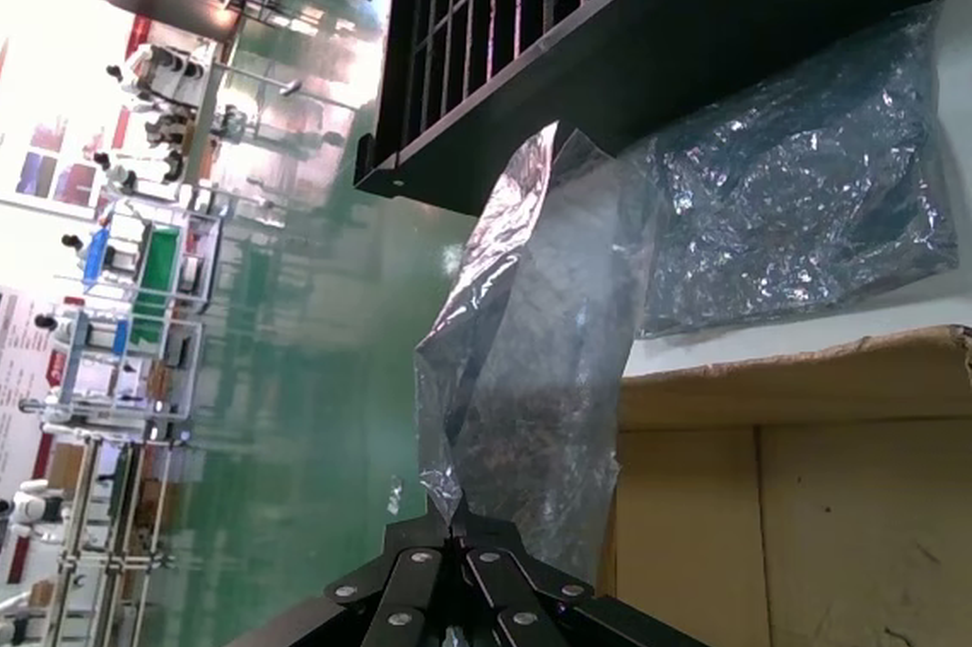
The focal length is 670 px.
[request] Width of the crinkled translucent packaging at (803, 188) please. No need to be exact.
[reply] Around 7 in
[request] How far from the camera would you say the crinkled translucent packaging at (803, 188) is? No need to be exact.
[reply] Around 16 in
